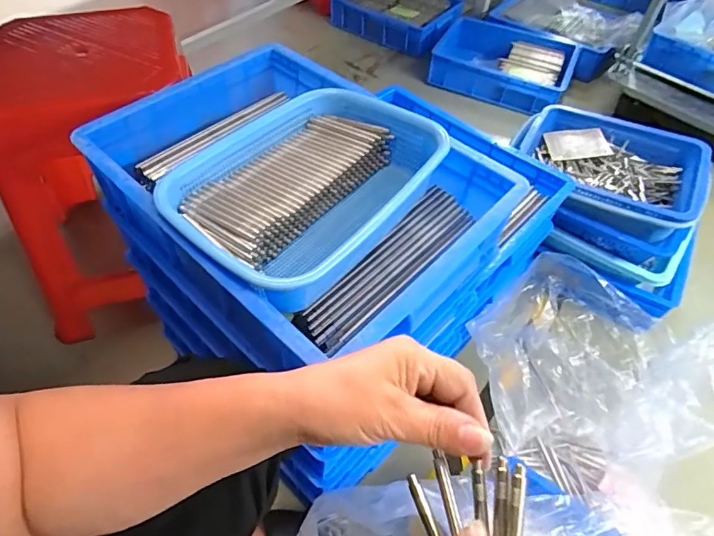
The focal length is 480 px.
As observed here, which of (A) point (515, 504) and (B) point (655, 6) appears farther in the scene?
(B) point (655, 6)

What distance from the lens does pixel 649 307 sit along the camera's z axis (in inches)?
37.69

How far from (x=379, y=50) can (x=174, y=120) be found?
1304 millimetres

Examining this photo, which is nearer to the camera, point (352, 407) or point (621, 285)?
point (352, 407)

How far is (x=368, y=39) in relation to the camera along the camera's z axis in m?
1.71

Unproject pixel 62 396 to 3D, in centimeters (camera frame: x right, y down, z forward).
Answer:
(-20.3, 8.8, 32.5)

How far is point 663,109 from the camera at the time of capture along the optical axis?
4.347ft

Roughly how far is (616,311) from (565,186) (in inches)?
12.13

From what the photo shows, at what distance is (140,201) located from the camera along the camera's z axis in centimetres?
44.7

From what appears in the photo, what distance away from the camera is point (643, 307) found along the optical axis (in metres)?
0.96

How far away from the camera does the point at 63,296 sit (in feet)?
2.57

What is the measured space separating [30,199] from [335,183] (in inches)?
20.31

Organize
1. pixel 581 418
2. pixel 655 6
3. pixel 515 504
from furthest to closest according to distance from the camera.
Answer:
pixel 655 6
pixel 581 418
pixel 515 504

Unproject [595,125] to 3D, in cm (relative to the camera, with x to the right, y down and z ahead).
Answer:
(48.3, -29.2, 99.7)

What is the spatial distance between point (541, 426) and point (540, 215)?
0.36m

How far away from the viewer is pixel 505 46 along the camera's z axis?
1.61 metres

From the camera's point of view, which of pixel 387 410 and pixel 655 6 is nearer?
pixel 387 410

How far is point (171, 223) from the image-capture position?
0.42 meters

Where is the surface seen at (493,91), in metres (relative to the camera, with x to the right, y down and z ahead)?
(0.413, -0.541, 1.467)

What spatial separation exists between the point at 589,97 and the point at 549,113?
72.0 centimetres

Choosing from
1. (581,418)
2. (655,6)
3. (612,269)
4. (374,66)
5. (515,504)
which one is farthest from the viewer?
(374,66)

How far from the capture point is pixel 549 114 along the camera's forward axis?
3.308 ft

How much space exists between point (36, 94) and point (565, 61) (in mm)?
1457
